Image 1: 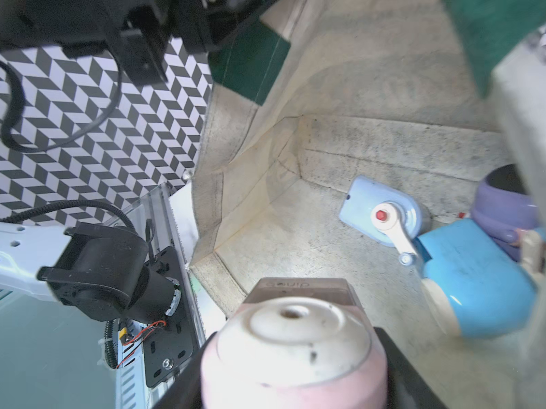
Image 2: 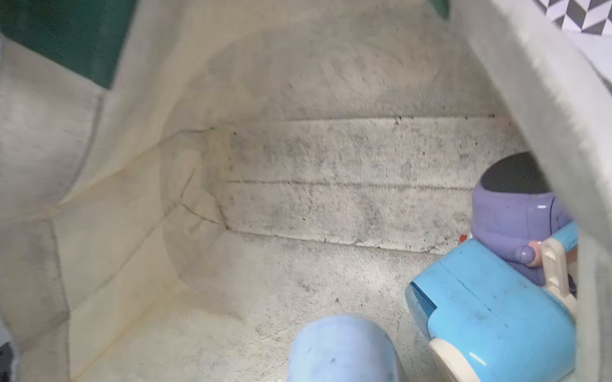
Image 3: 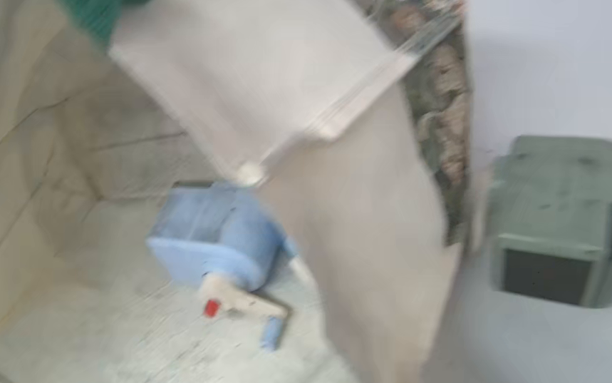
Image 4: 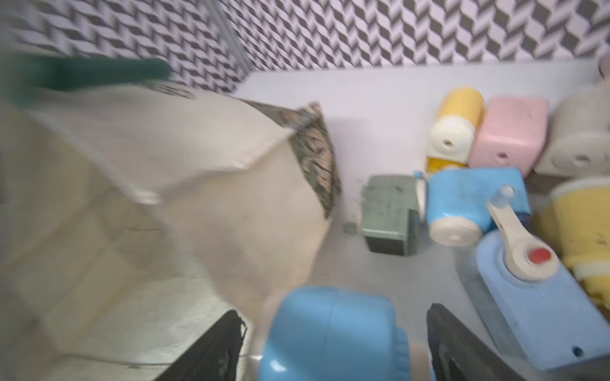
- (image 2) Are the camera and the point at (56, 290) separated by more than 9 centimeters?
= Yes.
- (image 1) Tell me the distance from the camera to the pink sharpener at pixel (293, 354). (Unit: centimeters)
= 5.9
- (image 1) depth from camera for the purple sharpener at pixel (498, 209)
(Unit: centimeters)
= 20.0
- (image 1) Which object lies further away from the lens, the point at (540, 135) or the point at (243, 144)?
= point at (243, 144)
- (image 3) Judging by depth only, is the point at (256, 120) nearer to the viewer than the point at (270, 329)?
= Yes.
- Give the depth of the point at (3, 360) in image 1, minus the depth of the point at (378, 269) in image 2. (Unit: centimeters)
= 6.7
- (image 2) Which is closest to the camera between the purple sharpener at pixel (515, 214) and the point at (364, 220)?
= purple sharpener at pixel (515, 214)
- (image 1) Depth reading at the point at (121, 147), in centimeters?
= 46.8
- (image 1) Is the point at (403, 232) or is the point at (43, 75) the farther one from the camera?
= point at (43, 75)
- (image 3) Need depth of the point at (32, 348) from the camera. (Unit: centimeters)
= 28.4
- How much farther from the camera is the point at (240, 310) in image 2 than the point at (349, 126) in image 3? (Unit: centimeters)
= 7.9
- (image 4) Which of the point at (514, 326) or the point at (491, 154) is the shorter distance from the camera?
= point at (514, 326)
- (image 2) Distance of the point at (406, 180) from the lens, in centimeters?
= 28.1
